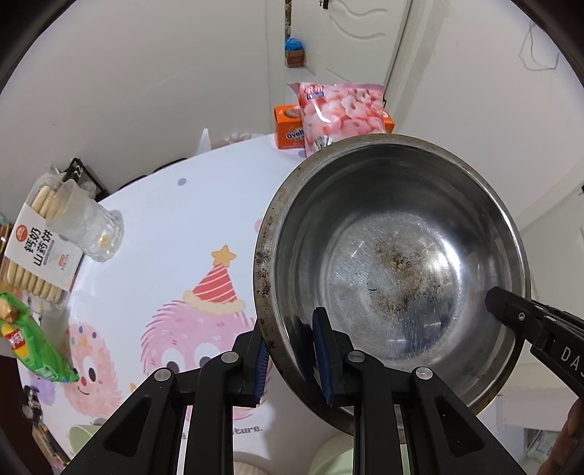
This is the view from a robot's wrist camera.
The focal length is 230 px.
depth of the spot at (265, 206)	286 millimeters
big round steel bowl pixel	(394, 270)
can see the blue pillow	no
